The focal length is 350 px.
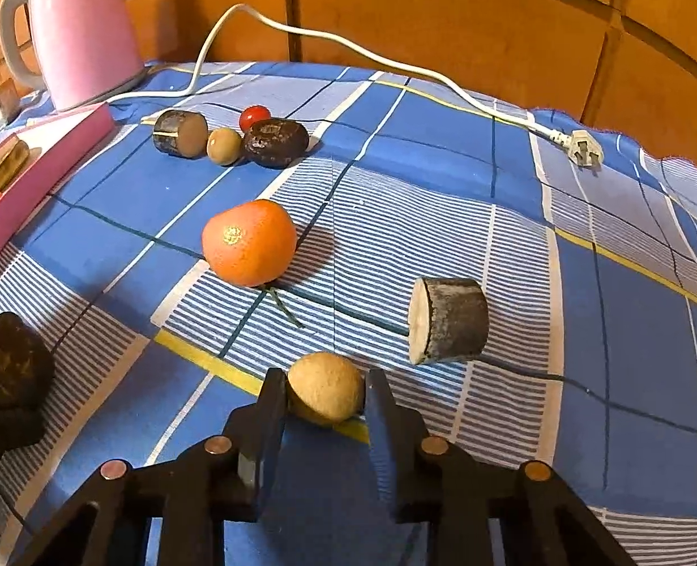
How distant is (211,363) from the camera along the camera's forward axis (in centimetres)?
12.8

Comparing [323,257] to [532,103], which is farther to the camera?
[532,103]

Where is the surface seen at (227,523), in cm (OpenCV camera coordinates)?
(-3.8, 7.8, 8.9)

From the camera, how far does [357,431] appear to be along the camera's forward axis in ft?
0.377

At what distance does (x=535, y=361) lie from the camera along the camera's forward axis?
5.32 inches

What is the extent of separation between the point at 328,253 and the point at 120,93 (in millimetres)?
401

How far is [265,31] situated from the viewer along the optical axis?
0.375 m

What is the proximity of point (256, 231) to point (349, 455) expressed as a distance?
0.297 feet

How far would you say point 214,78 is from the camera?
0.346m

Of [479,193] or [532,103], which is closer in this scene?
[479,193]

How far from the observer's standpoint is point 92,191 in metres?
0.198

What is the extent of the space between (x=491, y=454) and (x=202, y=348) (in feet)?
0.395

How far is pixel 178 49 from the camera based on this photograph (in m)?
0.417

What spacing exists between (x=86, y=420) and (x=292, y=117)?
26.1 centimetres

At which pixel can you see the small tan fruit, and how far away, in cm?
[325, 387], 10.6 cm

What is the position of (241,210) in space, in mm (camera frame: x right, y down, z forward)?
(-43, -30, 136)

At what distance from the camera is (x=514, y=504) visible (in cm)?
6.2

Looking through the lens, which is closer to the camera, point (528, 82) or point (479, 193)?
point (479, 193)
